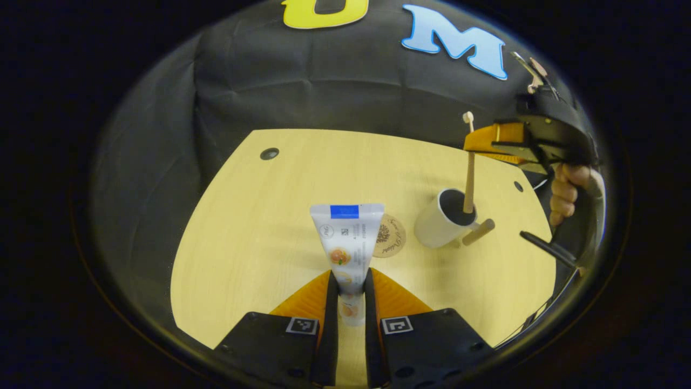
Tell me the distance from the viewpoint to the spot at pixel (273, 266).
26.8 cm.
Looking at this photo, what's the depth of the coaster at (390, 236)?
32.7 cm.
Tell me the distance from the viewpoint to the cup at (446, 219).
23.9 cm.
Give me the depth of the desk at (259, 243).
29.5 cm.
